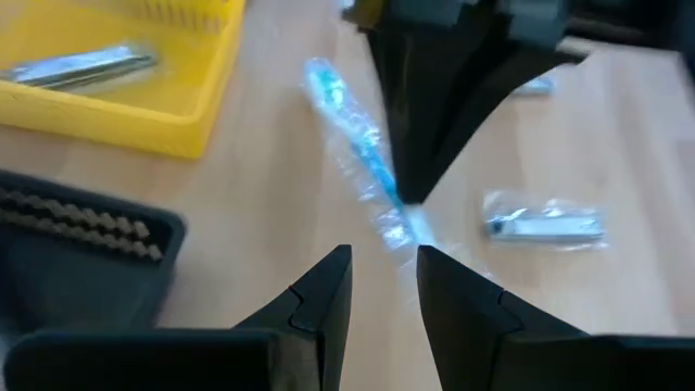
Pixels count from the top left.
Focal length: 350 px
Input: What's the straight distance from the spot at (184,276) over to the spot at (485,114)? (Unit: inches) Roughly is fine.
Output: 6
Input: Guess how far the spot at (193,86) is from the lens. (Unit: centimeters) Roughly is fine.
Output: 22
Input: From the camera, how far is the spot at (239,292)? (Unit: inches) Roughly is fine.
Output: 7
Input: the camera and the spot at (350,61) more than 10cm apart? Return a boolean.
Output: true
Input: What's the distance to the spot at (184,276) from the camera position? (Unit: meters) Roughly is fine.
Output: 0.18
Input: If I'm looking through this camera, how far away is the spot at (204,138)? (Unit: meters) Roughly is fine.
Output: 0.19
